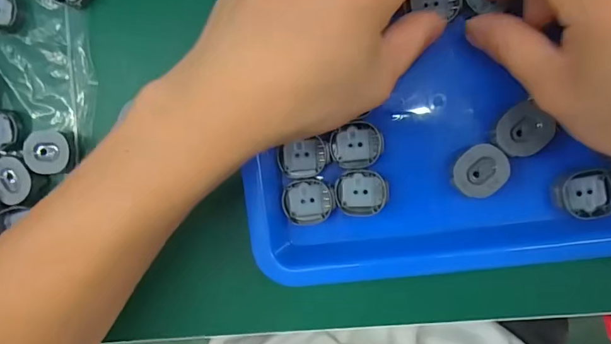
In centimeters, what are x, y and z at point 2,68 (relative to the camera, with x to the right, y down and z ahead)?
(-18.3, -6.2, 25.9)

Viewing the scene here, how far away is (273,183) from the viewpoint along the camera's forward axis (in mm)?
236

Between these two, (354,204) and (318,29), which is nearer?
(318,29)

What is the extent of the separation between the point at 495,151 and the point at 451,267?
0.067 m

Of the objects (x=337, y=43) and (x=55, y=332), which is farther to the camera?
(x=55, y=332)

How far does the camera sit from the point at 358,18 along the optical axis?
0.495 feet

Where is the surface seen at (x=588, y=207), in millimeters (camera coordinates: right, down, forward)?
(147, 19, 220)

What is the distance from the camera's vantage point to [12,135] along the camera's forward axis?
25.8cm

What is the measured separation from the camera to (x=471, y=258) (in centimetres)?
22.9

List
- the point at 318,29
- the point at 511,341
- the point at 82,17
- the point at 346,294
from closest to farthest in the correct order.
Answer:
1. the point at 318,29
2. the point at 82,17
3. the point at 346,294
4. the point at 511,341

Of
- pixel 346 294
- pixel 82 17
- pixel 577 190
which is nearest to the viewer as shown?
pixel 577 190

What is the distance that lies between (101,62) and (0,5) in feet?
0.217

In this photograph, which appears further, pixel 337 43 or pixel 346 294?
pixel 346 294

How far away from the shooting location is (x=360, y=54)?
158 millimetres

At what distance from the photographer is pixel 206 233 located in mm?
264

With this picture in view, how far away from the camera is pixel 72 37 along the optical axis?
257mm

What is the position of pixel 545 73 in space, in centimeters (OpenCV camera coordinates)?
(10.1, -4.1, 17.8)

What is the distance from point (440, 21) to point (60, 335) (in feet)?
0.739

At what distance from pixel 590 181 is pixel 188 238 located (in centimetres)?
22.5

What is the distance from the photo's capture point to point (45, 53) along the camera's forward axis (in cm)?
25.9

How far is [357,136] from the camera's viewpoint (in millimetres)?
233

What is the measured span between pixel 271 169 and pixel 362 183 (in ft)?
0.166

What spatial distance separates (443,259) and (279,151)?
109mm
